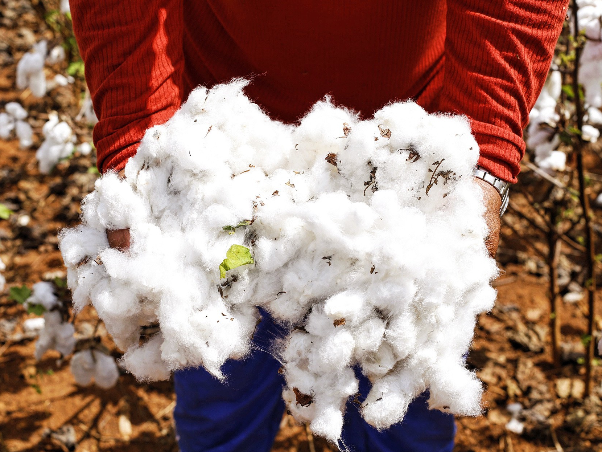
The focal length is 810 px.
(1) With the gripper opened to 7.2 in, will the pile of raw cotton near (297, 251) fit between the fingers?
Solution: nope
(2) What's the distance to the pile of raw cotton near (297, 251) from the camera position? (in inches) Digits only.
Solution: 32.4
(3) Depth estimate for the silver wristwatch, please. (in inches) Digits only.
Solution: 33.0
